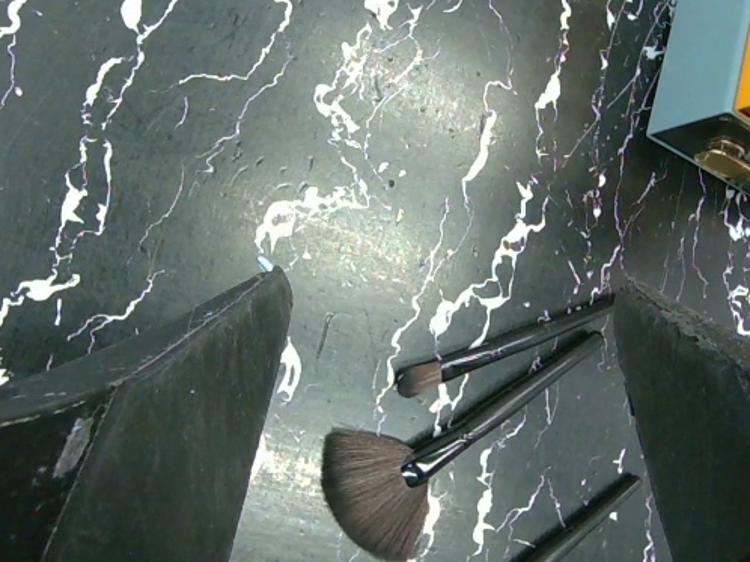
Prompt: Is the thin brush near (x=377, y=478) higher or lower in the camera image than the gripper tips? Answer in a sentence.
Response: In the camera image, the thin brush near (x=377, y=478) appears lower than the gripper tips.

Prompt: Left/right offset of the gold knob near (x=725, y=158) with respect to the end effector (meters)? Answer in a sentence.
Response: The lateral offset of the gold knob near (x=725, y=158) from the gripper fingertips is 0.179 meters to the right.

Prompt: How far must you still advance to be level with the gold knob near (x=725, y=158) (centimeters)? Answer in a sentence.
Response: Along the tool axis, the gold knob near (x=725, y=158) sits beyond the tool tip by 19.6 centimeters.

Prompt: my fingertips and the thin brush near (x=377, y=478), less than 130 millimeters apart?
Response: No

